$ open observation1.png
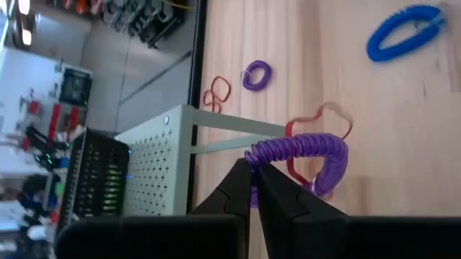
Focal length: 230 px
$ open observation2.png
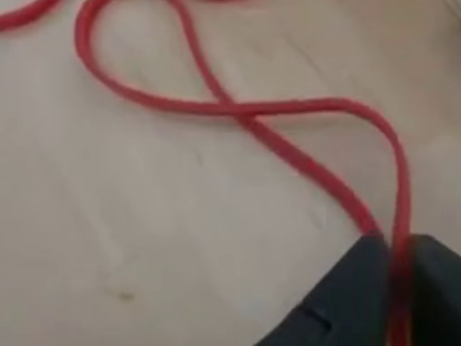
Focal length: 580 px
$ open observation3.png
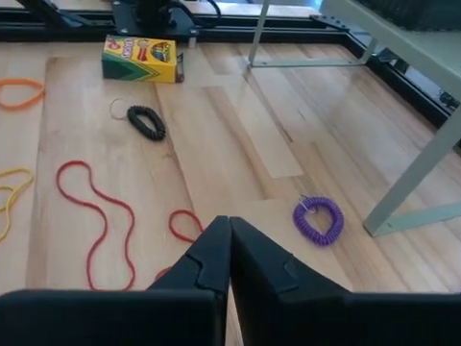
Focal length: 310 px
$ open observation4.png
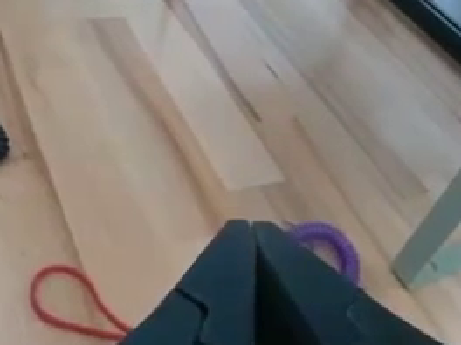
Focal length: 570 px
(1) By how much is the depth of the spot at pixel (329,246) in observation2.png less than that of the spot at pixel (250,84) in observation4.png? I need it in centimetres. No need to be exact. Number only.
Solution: 29
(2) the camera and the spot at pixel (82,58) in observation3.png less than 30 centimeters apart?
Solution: No
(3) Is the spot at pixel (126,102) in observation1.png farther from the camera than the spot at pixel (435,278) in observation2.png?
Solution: Yes
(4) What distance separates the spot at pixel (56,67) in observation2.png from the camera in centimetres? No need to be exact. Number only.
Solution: 14
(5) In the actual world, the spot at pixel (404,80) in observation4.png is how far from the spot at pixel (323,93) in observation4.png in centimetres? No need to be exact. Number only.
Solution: 9
